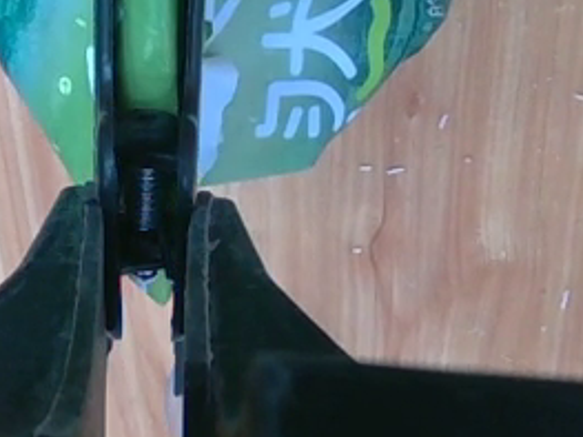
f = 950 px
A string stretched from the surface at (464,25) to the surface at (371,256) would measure 97 millimetres.
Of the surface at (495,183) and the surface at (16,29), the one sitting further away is the surface at (495,183).
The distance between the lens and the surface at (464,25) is 332 millimetres.
